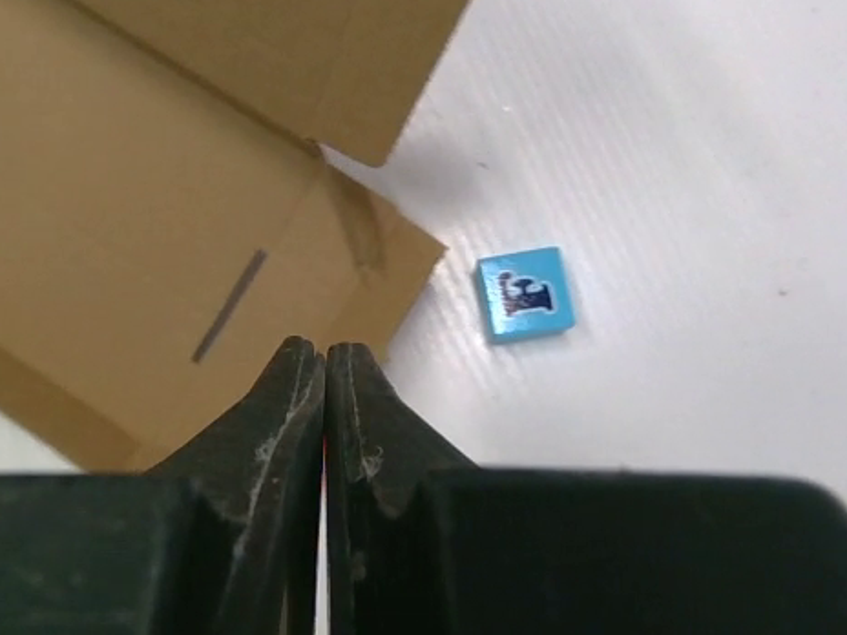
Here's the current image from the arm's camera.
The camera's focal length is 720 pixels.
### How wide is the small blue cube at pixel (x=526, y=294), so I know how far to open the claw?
~3.0cm.

